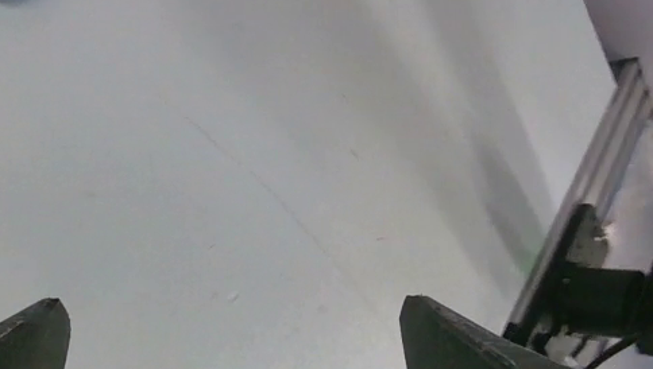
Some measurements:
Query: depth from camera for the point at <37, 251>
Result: 246 mm
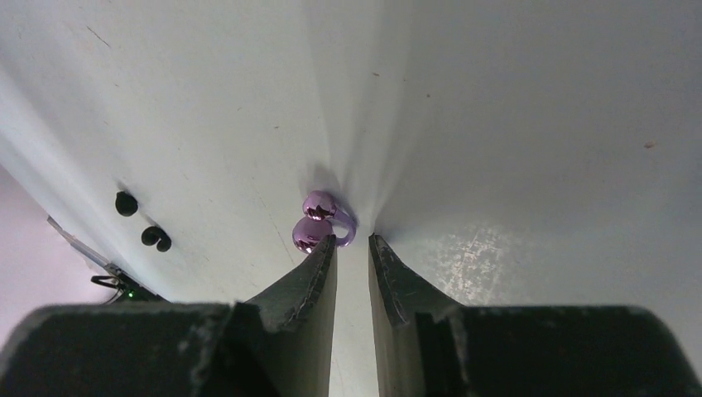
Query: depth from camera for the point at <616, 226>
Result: 89 mm
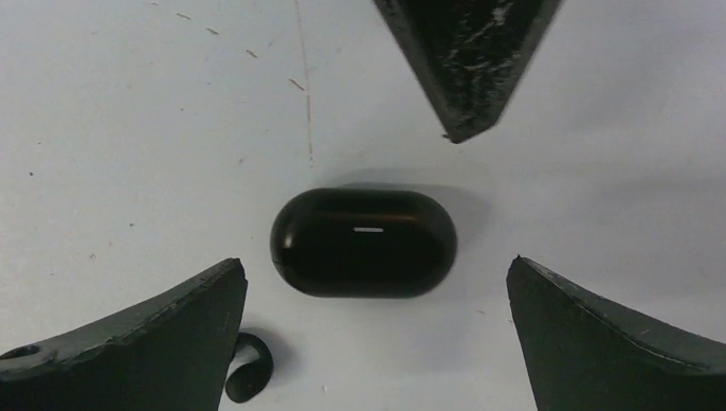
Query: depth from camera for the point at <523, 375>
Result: 190 mm
